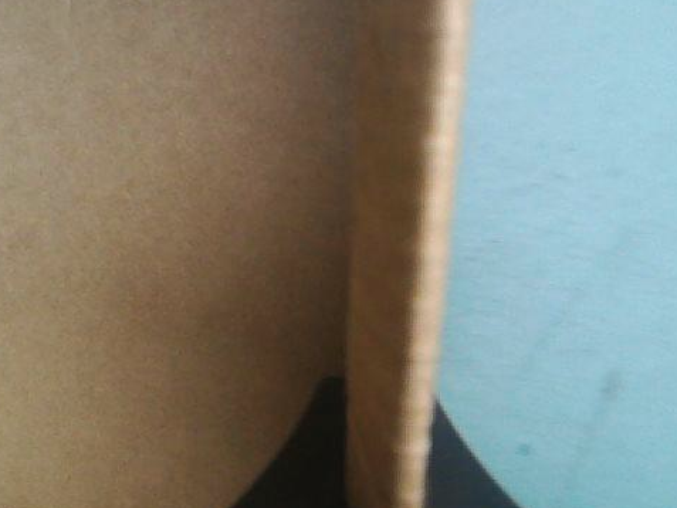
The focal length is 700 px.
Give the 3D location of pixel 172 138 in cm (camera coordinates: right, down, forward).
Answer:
(-3.8, -2.7, 16.2)

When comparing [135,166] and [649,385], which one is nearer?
[135,166]

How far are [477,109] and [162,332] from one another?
0.132m

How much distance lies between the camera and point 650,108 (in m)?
0.242

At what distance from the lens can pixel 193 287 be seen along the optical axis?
170 mm

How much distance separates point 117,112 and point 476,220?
5.15 inches

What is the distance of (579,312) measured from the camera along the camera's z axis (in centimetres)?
25.0

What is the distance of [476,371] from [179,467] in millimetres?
115

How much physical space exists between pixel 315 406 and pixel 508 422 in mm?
165

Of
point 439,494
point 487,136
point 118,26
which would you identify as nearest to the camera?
point 439,494

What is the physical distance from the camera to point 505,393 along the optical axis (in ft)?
0.827

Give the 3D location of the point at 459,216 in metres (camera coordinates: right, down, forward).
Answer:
(0.042, -0.013, 0.244)

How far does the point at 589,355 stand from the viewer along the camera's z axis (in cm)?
25.2

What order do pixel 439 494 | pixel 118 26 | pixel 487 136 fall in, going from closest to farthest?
1. pixel 439 494
2. pixel 118 26
3. pixel 487 136

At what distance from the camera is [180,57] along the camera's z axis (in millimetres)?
157

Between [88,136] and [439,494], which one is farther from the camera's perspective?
[88,136]

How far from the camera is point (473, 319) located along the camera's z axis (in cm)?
24.9

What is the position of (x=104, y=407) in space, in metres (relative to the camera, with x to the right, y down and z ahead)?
(-0.058, 0.038, 0.177)

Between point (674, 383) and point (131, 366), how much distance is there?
0.193 meters

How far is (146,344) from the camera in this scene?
0.568ft

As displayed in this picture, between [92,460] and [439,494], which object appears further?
[92,460]

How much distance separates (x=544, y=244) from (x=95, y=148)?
0.508 ft

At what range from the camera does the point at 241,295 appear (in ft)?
0.561
